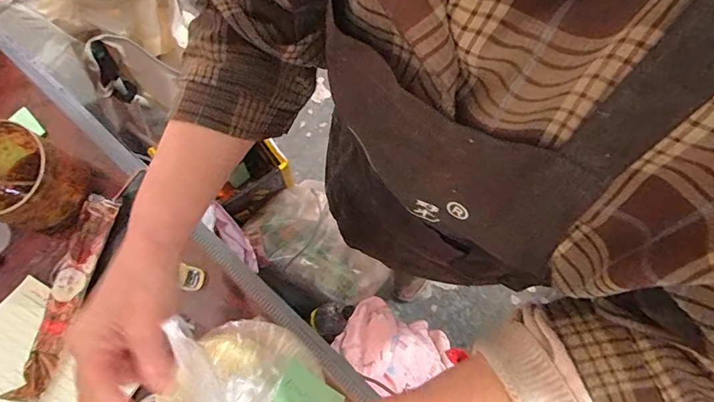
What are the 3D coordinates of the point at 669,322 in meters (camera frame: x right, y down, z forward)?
(0.159, 0.062, 0.219)

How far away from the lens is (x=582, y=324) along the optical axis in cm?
25.5

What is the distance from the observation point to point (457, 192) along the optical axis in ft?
0.823

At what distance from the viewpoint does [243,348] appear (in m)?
0.350

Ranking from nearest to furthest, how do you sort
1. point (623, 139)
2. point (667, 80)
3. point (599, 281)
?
point (667, 80) < point (623, 139) < point (599, 281)

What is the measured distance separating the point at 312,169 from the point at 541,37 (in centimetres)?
113.3

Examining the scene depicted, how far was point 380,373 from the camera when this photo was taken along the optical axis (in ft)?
2.416

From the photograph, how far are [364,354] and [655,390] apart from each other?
57.7 centimetres

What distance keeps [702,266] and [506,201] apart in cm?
9.0

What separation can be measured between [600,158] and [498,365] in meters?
0.144

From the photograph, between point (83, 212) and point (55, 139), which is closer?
point (83, 212)

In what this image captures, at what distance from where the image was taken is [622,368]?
0.237 metres

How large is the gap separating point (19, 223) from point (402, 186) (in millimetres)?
414

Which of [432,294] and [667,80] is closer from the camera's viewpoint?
[667,80]

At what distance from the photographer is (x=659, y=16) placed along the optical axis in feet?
0.438

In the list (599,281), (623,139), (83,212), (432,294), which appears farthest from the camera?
(432,294)

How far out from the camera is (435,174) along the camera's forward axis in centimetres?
24.5

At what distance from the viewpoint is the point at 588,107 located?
166 mm

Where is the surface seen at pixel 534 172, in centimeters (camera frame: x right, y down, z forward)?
(8.2, -1.3, 19.9)

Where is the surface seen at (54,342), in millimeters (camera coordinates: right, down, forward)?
(-309, 145, 417)

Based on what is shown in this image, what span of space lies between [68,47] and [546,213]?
94.1cm

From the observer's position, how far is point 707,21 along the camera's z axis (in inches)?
5.02

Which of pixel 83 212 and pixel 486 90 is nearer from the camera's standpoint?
pixel 486 90
